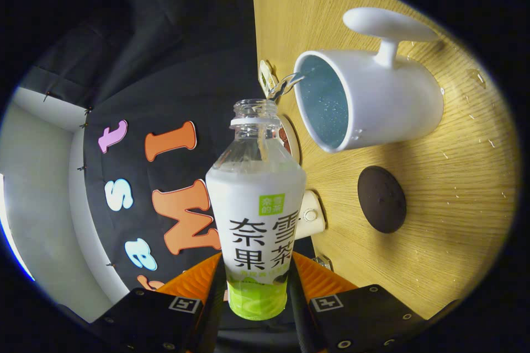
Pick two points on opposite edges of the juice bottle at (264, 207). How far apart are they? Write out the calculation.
True size ~ 4.9 cm
Edge pixels: (214, 217), (302, 201)
Apparent size = sqrt((302 - 214)**2 + (217 - 201)**2) = 89 px
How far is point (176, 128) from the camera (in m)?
0.709
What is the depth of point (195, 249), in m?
0.658
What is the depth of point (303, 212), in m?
0.392
